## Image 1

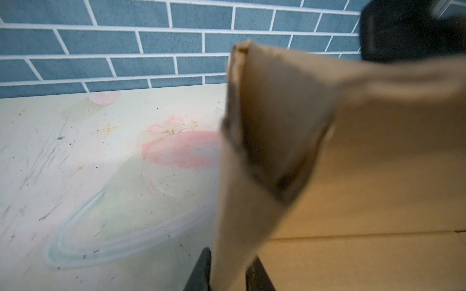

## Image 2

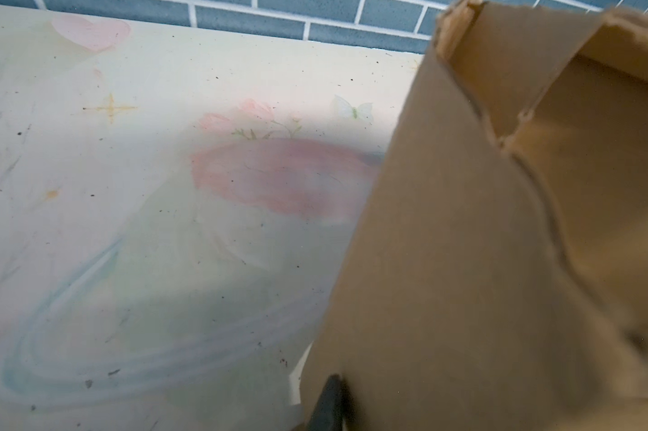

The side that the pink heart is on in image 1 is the left.
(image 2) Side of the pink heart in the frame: left.
